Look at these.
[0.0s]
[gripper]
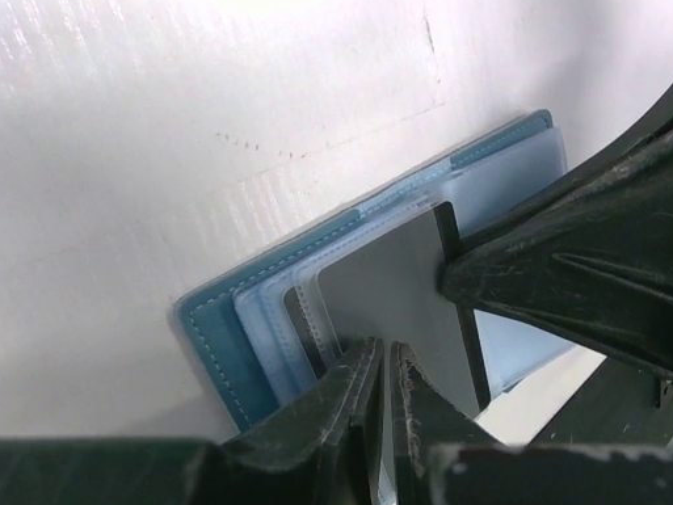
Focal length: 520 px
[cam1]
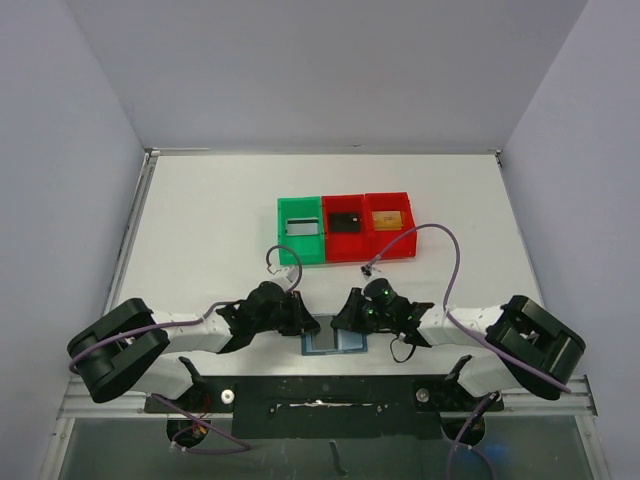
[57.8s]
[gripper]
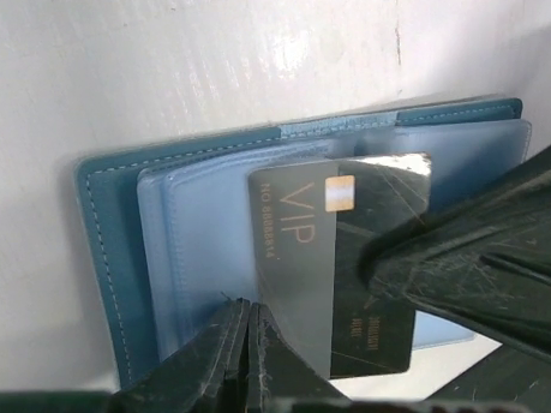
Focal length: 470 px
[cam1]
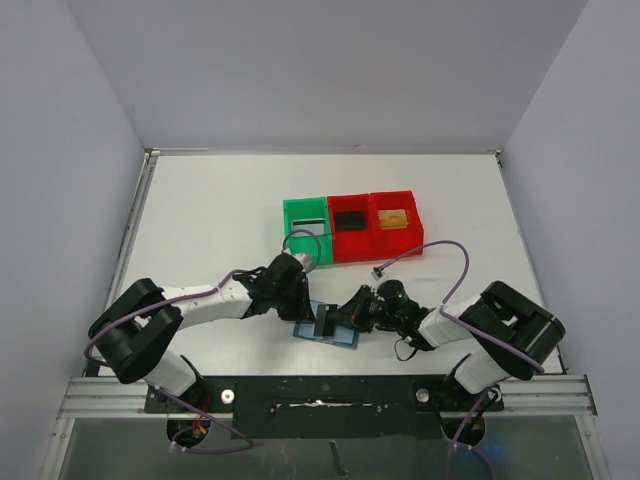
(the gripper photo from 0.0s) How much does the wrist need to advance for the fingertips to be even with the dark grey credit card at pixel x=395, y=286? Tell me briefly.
0.021 metres in the pointing direction.

